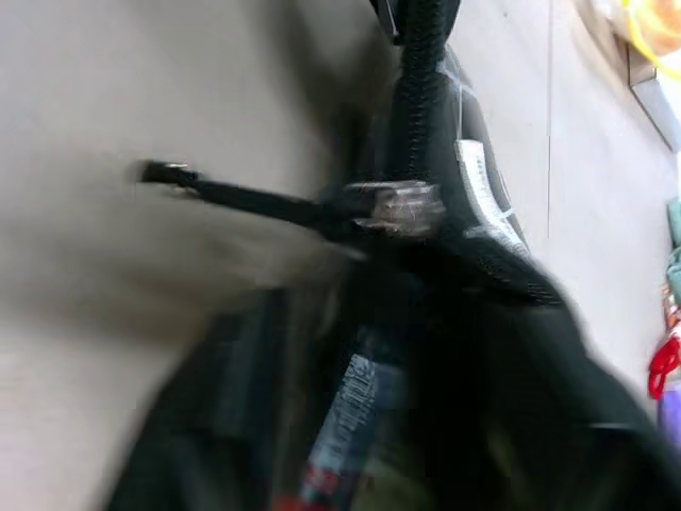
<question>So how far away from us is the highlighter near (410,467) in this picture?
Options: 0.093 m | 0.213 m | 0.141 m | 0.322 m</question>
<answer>0.093 m</answer>
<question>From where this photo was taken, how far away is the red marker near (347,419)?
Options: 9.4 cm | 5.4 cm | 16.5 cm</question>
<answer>9.4 cm</answer>
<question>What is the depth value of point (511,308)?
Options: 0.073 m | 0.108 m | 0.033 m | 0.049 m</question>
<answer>0.073 m</answer>
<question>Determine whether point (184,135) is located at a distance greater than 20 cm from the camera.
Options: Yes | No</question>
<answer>No</answer>
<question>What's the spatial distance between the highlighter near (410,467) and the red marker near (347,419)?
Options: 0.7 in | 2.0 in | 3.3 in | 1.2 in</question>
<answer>0.7 in</answer>
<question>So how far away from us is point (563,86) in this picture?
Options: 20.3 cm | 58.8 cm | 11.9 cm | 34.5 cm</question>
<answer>34.5 cm</answer>
